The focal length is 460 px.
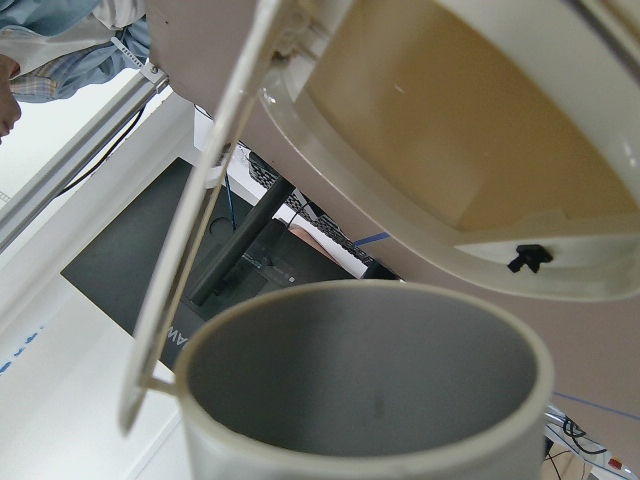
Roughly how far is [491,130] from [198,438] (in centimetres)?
16.3

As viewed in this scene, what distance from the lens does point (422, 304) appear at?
0.140 meters

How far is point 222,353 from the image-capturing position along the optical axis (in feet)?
0.432

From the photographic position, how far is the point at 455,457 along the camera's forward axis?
0.277ft

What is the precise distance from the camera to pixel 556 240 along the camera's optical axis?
14.2 cm

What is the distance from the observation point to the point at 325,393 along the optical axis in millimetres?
148

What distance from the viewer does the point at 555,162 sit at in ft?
0.560

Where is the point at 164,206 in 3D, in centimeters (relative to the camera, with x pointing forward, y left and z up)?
(89.5, 30.3, 6.2)

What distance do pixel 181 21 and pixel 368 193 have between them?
397 millimetres

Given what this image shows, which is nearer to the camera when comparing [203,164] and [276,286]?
[203,164]

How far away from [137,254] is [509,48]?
0.847 metres

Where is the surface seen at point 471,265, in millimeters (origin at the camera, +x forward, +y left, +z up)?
(188, -61, -11)

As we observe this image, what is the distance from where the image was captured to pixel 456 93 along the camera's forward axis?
198 mm

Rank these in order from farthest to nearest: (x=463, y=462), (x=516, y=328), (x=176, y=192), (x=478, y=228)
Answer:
(x=176, y=192)
(x=478, y=228)
(x=516, y=328)
(x=463, y=462)

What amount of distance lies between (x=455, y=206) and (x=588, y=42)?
0.363 ft

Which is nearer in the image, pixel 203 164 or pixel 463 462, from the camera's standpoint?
pixel 463 462

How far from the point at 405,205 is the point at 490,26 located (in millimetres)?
106

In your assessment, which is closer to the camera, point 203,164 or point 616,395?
point 203,164

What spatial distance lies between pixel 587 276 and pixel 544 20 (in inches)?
3.18

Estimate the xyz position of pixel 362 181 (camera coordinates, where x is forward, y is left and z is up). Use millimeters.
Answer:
(201, -18, 25)

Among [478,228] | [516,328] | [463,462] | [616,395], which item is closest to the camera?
[463,462]

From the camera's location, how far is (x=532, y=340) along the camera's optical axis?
130mm

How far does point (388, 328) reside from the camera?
0.144 metres
